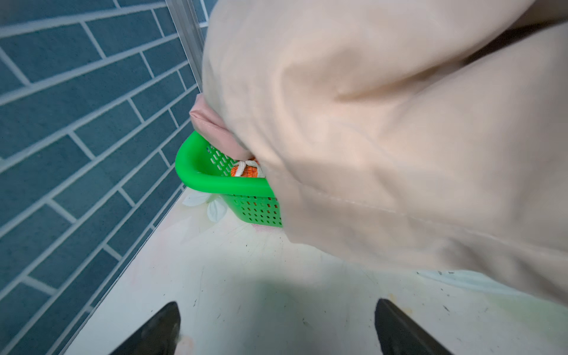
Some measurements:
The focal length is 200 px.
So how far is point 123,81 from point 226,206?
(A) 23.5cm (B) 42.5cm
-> (A) 23.5cm
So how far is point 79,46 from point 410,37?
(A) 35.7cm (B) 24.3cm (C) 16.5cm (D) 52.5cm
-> (A) 35.7cm
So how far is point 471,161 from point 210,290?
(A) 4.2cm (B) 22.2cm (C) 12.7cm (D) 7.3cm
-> (B) 22.2cm
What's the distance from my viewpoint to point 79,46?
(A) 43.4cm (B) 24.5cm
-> (B) 24.5cm
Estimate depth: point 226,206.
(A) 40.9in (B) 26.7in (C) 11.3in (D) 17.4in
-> (C) 11.3in
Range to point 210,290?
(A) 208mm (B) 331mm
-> (A) 208mm
